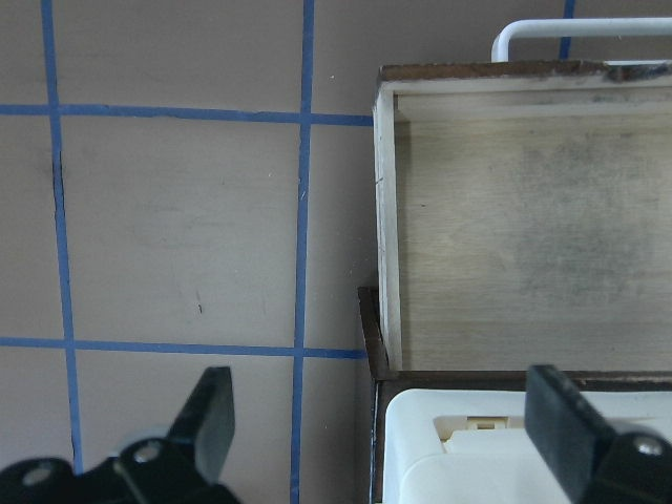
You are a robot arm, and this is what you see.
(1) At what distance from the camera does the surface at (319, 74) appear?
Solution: 0.460 metres.
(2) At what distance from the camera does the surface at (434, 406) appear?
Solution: 0.268 metres.
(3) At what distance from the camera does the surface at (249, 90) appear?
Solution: 0.463 metres.
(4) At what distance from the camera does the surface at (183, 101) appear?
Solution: 0.464 metres.
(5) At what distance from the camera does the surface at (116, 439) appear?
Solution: 0.531 metres.
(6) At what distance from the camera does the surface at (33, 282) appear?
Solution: 0.497 metres.
